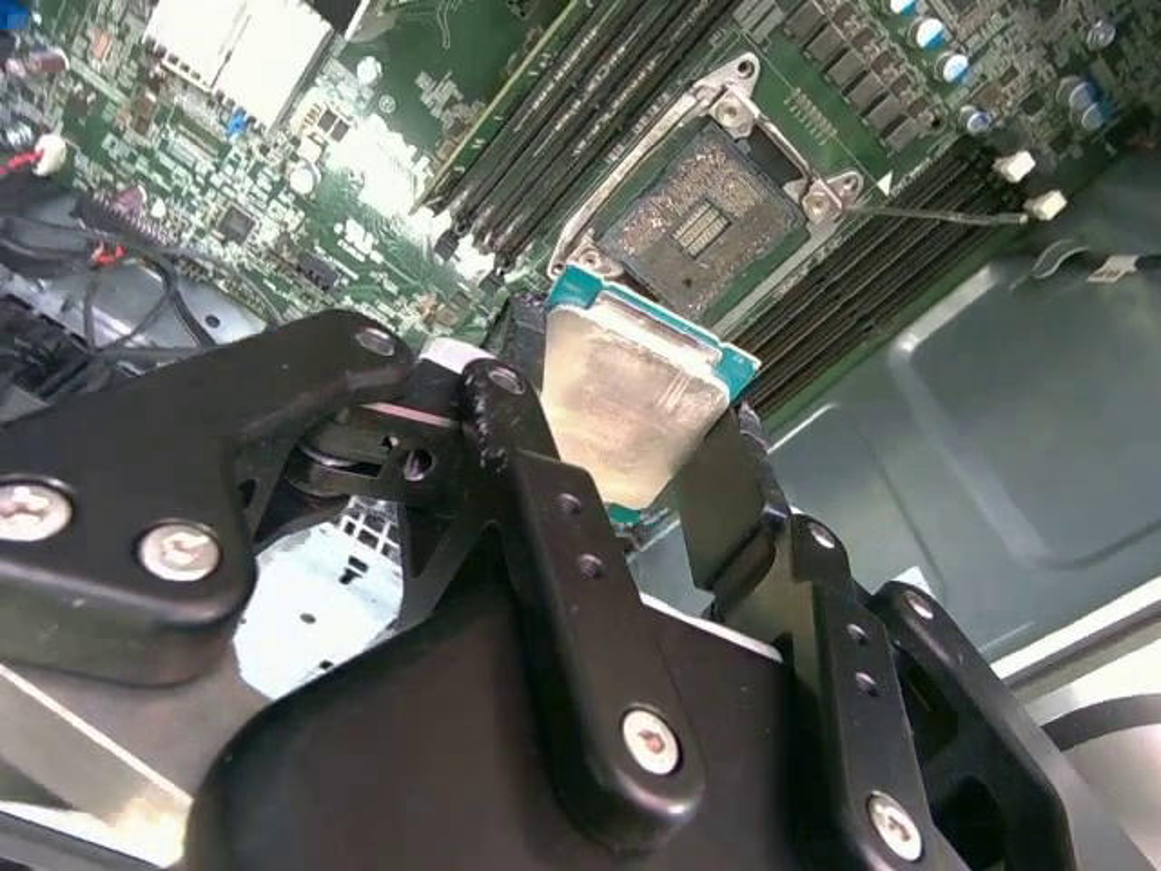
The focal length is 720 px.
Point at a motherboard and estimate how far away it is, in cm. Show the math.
Position in the image: (401, 162)
Edge pixels: (126, 205), (1062, 205)
Span in the image = 1062 − 126 = 936 px
Physical span ≈ 33.2 cm
Distance = focal length × physical span ÷ span in the image = 720 × 33.2 ÷ 936 = 25.5 cm
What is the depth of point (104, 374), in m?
0.251
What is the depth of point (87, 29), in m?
0.231
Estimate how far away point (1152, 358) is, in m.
0.203
